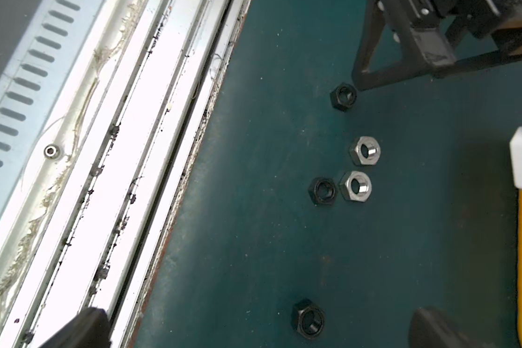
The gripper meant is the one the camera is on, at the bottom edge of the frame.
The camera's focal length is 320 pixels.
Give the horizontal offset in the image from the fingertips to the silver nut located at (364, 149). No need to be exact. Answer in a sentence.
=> The lateral move that lines the hand up with the silver nut located at (364, 149) is 10 centimeters right.
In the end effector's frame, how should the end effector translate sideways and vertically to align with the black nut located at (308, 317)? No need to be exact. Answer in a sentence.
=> The in-plane displacement from the gripper axis to the black nut located at (308, 317) amounts to 4 centimeters right and 14 centimeters down.
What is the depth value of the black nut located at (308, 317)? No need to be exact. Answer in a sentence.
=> The black nut located at (308, 317) has a depth from the camera of 26 centimeters.
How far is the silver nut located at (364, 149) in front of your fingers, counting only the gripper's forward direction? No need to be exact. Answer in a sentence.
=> The axial distance from the jaws to the silver nut located at (364, 149) is 21 centimeters.
